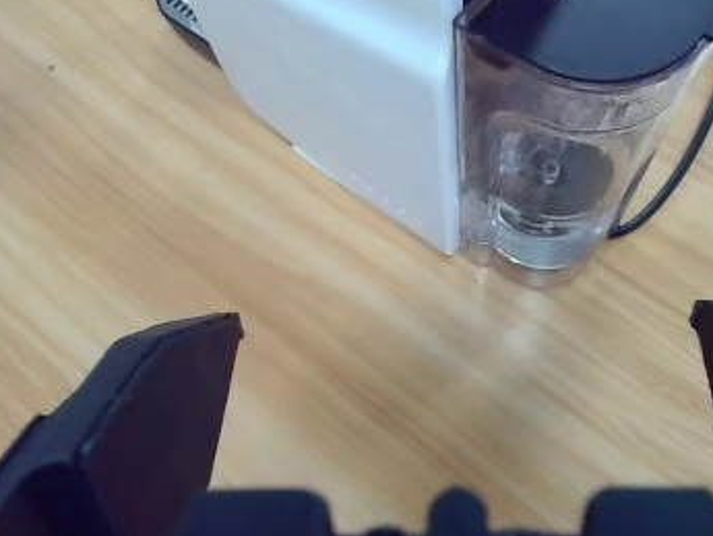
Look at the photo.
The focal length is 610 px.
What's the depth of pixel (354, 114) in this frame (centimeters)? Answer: About 30.4 centimeters from the camera.
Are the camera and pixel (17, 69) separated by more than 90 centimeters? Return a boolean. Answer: False
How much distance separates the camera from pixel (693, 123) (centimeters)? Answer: Pixel (693, 123) sits about 37.1 centimeters away.
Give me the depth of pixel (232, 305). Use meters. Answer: The depth is 0.368 meters.
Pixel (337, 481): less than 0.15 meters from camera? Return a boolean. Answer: False
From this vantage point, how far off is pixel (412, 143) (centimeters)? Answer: 28.1 centimeters or so.
